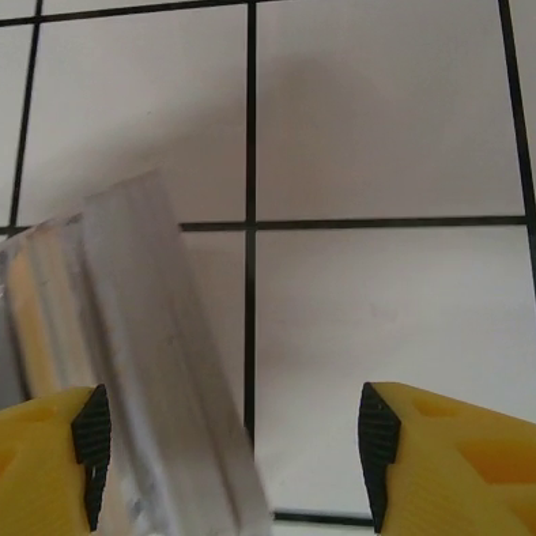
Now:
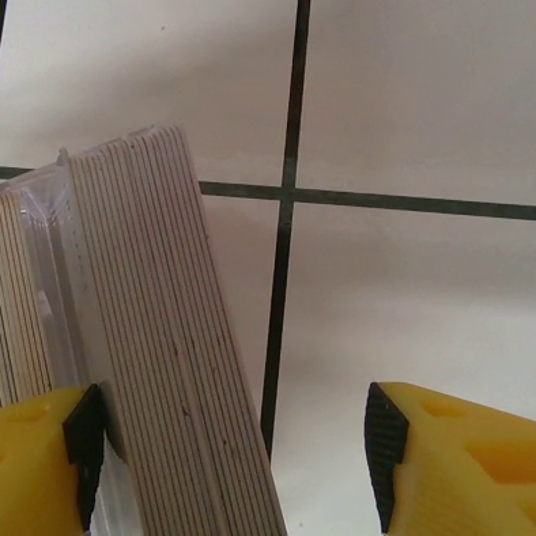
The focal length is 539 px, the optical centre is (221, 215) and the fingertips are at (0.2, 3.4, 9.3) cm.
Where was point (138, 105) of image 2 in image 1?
[132, 169]
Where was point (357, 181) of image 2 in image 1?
[305, 211]
